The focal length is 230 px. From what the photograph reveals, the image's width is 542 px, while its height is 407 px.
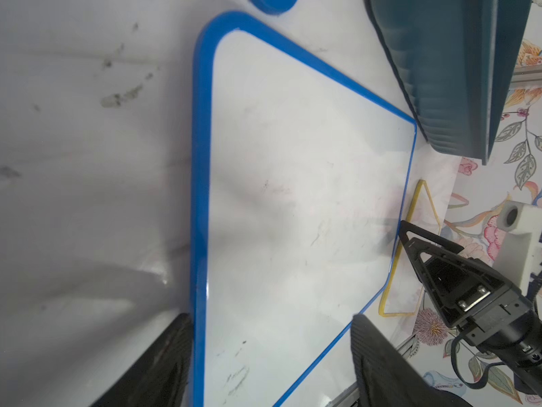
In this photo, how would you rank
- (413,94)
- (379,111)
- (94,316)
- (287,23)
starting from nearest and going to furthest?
(94,316) < (287,23) < (379,111) < (413,94)

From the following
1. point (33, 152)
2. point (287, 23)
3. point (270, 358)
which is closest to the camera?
point (33, 152)

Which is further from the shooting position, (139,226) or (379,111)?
(379,111)

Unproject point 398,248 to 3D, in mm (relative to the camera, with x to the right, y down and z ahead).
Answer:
(192, 63, 338)

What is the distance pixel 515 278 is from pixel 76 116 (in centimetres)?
35.2

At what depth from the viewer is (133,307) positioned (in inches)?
3.68

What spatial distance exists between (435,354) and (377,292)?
0.53m

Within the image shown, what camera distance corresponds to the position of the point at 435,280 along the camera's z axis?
0.763 feet

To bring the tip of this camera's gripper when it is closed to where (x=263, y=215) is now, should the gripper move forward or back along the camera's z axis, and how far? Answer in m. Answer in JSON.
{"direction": "forward", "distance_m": 0.032}

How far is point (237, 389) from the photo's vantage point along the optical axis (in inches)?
5.85

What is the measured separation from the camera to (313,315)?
0.645ft

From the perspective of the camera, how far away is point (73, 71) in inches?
2.55

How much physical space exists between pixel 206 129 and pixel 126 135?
1.12 inches

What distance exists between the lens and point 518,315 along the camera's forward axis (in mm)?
199

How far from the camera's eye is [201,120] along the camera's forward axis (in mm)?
91

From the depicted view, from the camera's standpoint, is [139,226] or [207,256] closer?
[139,226]

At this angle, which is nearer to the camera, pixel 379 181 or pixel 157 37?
pixel 157 37

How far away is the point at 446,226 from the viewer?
2.209 ft

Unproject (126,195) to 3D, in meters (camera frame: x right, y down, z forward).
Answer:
(-0.051, -0.003, 0.082)

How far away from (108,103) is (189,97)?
26 millimetres

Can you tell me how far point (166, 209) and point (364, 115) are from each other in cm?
16.2

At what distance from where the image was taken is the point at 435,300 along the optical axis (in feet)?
0.73

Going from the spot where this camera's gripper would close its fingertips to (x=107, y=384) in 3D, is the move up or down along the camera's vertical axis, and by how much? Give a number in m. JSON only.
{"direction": "down", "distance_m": 0.019}

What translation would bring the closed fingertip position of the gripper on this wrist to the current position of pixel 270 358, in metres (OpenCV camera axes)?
(-0.002, 0.056, 0.070)

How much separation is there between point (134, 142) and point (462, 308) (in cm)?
28.4

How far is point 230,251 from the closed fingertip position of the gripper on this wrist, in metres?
0.04

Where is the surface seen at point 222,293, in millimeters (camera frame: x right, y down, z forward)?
(-26, 45, 123)
